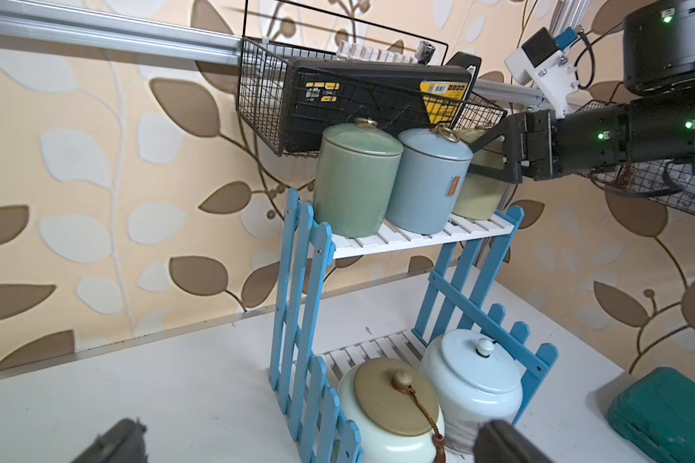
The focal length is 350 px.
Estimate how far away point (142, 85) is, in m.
0.424
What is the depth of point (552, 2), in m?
0.717
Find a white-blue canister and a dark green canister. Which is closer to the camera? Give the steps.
White-blue canister: pixel (437, 157), depth ≈ 34.1 cm
Dark green canister: pixel (361, 153), depth ≈ 30.7 cm
Compare the depths: 30.7 < 34.1
Closer: dark green canister
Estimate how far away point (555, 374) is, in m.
0.634
